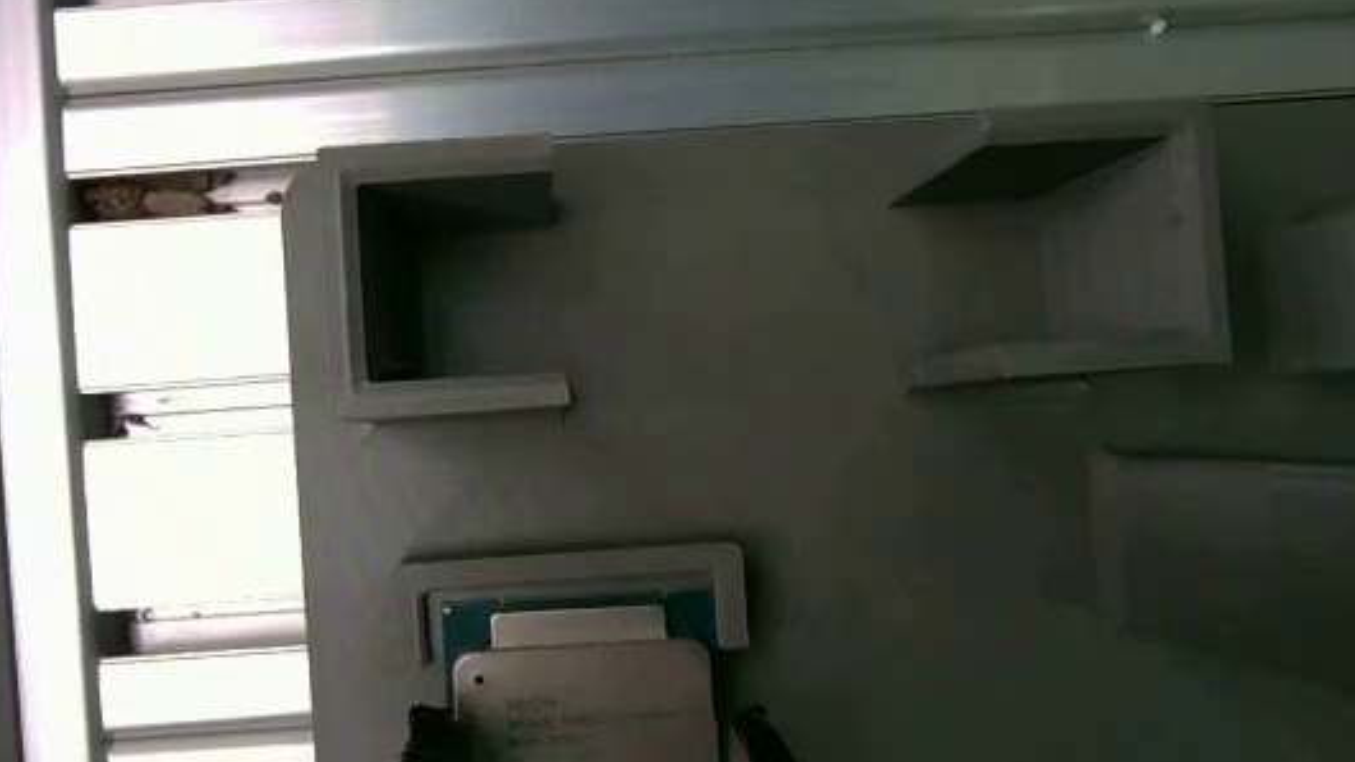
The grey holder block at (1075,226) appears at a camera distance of 16.9 centimeters.
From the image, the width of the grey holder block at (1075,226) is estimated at 4.6 centimeters.
